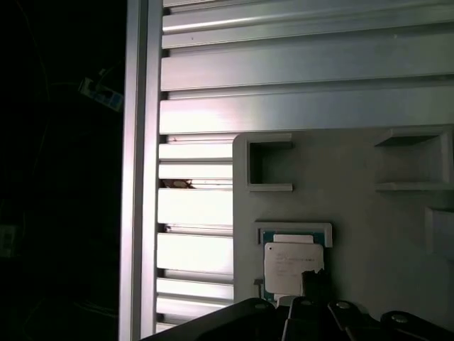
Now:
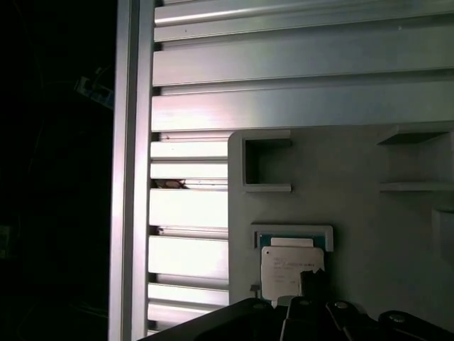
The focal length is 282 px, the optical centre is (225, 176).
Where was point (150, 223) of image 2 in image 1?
[159, 221]
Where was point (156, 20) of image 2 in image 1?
[164, 28]
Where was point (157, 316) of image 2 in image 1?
[166, 309]
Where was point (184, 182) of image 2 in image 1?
[190, 182]
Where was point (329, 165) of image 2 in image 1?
[328, 166]
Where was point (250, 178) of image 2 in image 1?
[254, 178]
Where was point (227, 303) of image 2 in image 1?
[232, 298]
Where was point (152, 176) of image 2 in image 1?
[160, 176]
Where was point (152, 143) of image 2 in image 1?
[160, 145]
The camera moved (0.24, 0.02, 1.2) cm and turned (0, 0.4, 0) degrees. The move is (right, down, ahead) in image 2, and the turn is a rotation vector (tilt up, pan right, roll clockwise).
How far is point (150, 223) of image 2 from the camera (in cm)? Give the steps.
Match in image 1: (159, 221)
Lens distortion: small
Without the rotation = (159, 221) rotated by (0, -0.4, 0) degrees = (157, 221)
Disparity in x = 157 - 150 = 7 px, too small to triangulate
Depth ≈ 23.4 cm
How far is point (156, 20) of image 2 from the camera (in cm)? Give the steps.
Match in image 1: (164, 28)
Lens distortion: small
Without the rotation = (164, 28) rotated by (0, -0.4, 0) degrees = (162, 28)
Disparity in y = 28 - 20 = 8 px, too small to triangulate
Depth ≈ 23.9 cm
